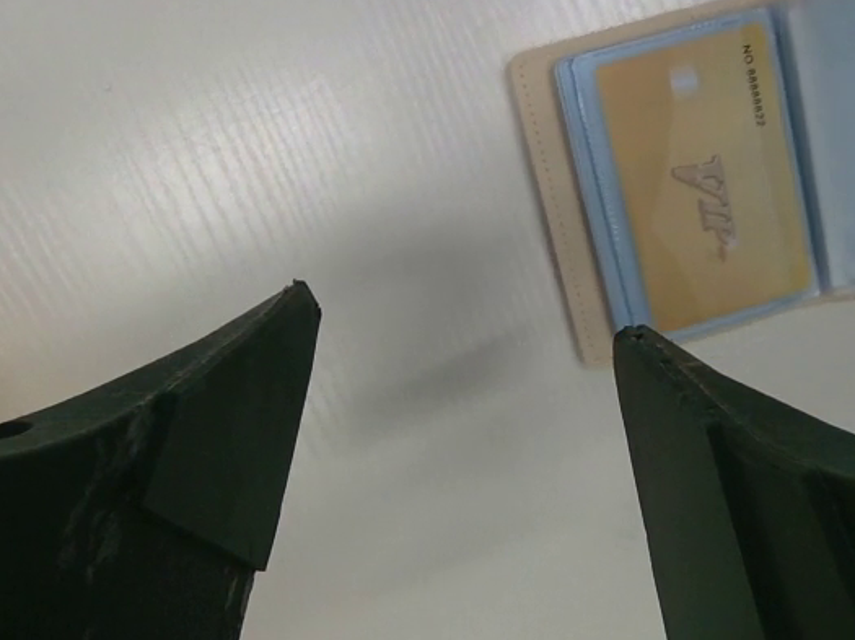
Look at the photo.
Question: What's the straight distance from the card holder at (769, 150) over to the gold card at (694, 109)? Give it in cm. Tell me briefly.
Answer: About 2.8 cm, straight-line.

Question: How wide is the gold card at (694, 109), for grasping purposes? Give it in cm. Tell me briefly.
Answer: Roughly 5.5 cm.

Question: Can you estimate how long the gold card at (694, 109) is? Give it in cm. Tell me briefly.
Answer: Probably 8.6 cm.

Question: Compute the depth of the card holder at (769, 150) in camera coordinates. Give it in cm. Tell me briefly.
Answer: Close to 19.9 cm.

